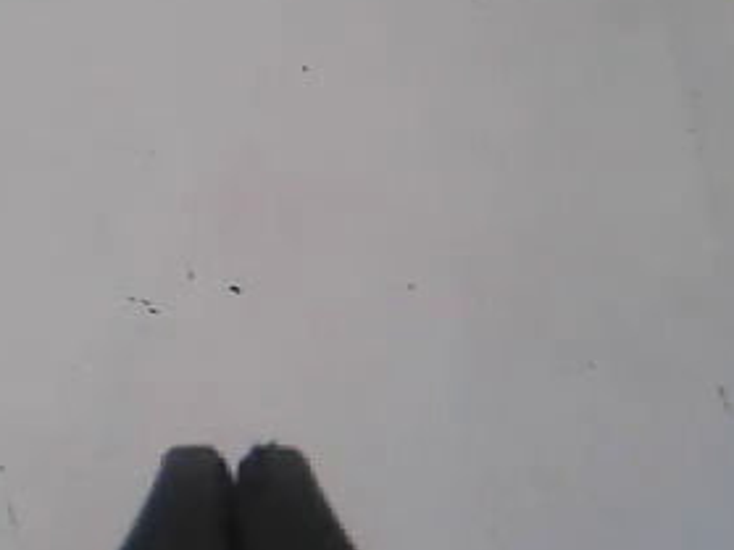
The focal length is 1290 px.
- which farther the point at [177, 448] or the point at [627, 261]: the point at [627, 261]
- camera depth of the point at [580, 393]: 0.31 m
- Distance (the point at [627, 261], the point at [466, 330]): 0.05 m
